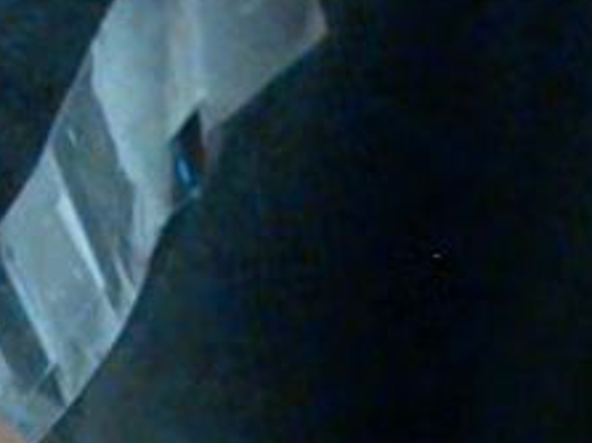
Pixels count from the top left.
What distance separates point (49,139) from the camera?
0.12 m
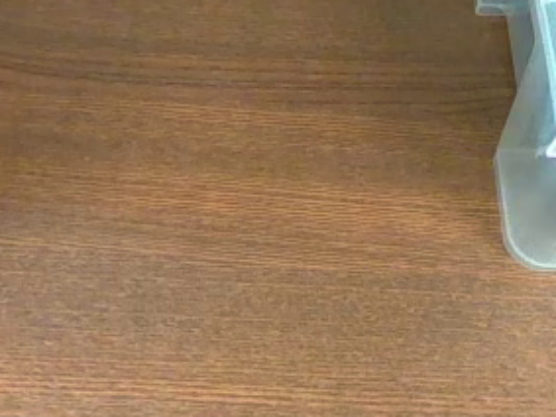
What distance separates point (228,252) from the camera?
0.34 m
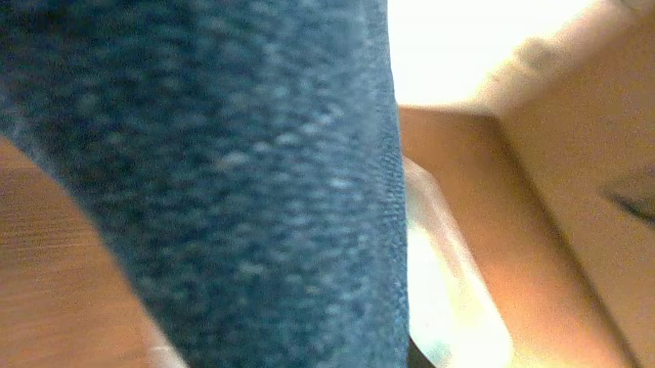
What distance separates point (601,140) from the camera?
0.79 m
